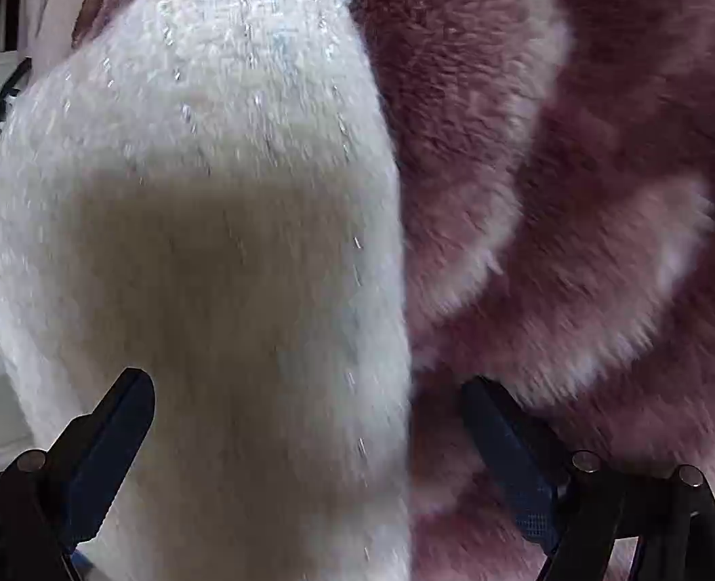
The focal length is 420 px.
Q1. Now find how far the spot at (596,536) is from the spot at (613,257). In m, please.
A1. Around 0.056m

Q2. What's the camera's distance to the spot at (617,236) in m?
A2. Around 0.075m

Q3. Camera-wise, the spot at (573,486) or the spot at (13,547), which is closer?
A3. The spot at (13,547)

